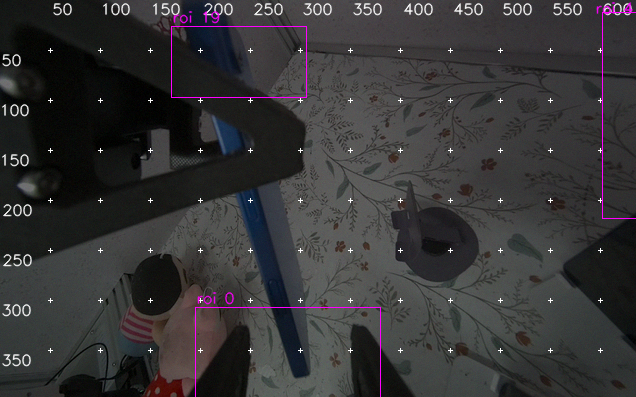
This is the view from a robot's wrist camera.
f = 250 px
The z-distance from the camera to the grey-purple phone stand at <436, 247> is 12.1 inches.
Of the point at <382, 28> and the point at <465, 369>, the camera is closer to the point at <465, 369>.
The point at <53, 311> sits 21.0 inches from the camera.
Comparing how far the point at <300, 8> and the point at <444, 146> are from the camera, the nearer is the point at <444, 146>.
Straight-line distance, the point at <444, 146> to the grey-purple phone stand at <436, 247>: 5.4 inches.
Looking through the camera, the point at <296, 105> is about 21.7 inches away.
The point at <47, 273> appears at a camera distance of 19.8 inches.
